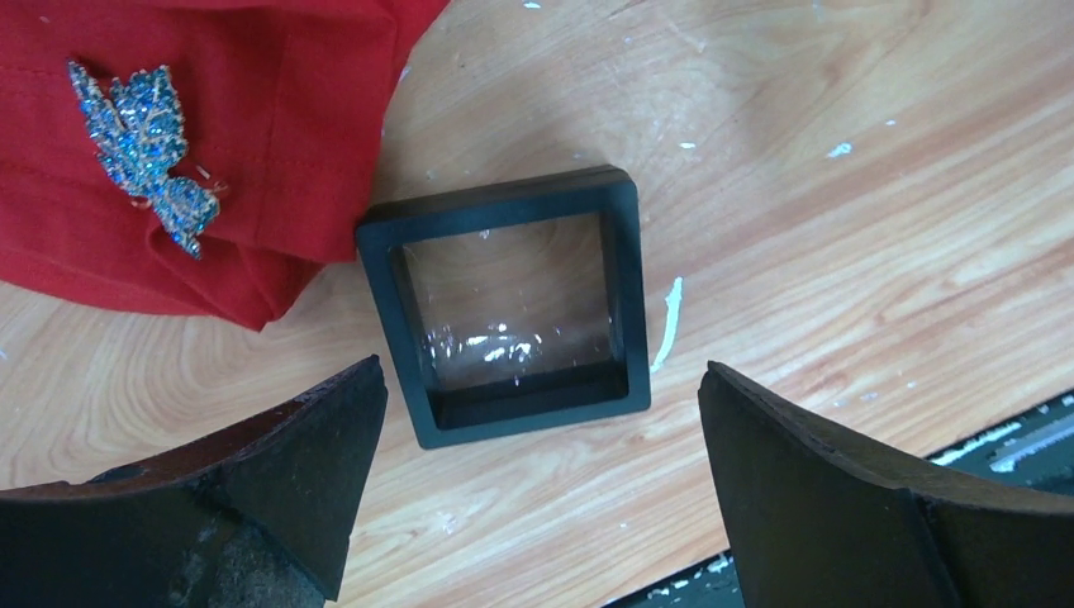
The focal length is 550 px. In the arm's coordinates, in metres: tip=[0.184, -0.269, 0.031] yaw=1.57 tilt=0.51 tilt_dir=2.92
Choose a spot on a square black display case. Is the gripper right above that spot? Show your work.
Square black display case: pixel (598, 389)
Where the gripper would land: (533, 337)
Gap right in the picture ~ 0.018 m
Gap up in the picture ~ -0.012 m
Picture right, in the arm's axes = (cos(yaw), sin(yaw)) = (cos(1.57), sin(1.57)) = (0.001, 1.000)
Picture up, in the arm's axes = (-sin(yaw), cos(yaw)) = (-1.000, 0.001)
Move = gap right * picture right + gap up * picture up = 0.018 * (0.001, 1.000) + (-0.012) * (-1.000, 0.001) = (0.012, 0.018) m
Goal = tip + move = (0.184, -0.269) + (0.012, 0.018) = (0.196, -0.251) m
Length of the move = sqrt(0.012**2 + 0.018**2) = 0.022 m
Lined up (within 0.02 m)? 0.022 >= 0.02, so no
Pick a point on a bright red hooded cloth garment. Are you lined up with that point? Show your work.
Bright red hooded cloth garment: pixel (285, 66)
Where the gripper would land: (533, 337)
Gap right in the picture ~ -0.055 m
Gap up in the picture ~ 0.076 m
Picture right, in the arm's axes = (cos(yaw), sin(yaw)) = (cos(1.57), sin(1.57)) = (0.001, 1.000)
Picture up, in the arm's axes = (-sin(yaw), cos(yaw)) = (-1.000, 0.001)
Move = gap right * picture right + gap up * picture up = -0.055 * (0.001, 1.000) + 0.076 * (-1.000, 0.001) = (-0.076, -0.055) m
Goal = tip + move = (0.184, -0.269) + (-0.076, -0.055) = (0.108, -0.324) m
Length of the move = sqrt((-0.076)**2 + (-0.055)**2) = 0.094 m
Lined up (within 0.02 m)? 0.094 >= 0.02, so no
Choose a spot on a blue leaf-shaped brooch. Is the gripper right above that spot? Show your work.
Blue leaf-shaped brooch: pixel (136, 119)
Where the gripper would land: (533, 337)
Gap right in the picture ~ -0.083 m
Gap up in the picture ~ 0.065 m
Picture right, in the arm's axes = (cos(yaw), sin(yaw)) = (cos(1.57), sin(1.57)) = (0.001, 1.000)
Picture up, in the arm's axes = (-sin(yaw), cos(yaw)) = (-1.000, 0.001)
Move = gap right * picture right + gap up * picture up = -0.083 * (0.001, 1.000) + 0.065 * (-1.000, 0.001) = (-0.065, -0.083) m
Goal = tip + move = (0.184, -0.269) + (-0.065, -0.083) = (0.119, -0.352) m
Length of the move = sqrt((-0.065)**2 + (-0.083)**2) = 0.105 m
Lined up (within 0.02 m)? 0.105 >= 0.02, so no
